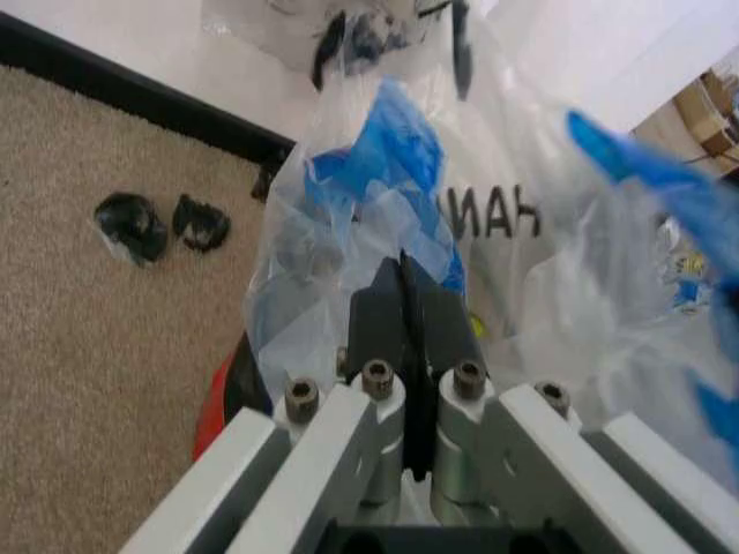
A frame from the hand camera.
So how far away from us is the point at (73,46) in this picture? -> ~40.0 centimeters
what depth is the point at (224,69) at -> ~44.3 centimeters
depth from camera for the point at (575,449) -> ~6.5 centimeters
What's the camera depth reading for the point at (710,120)? -> ~295.2 centimeters
What's the camera depth reading for the point at (121,85)? -> ~43.6 centimeters
How much distance separates the camera from the point at (59,64)? -> ~40.9 centimeters
Camera-to-point at (654,454) range? -> ~6.8 centimeters
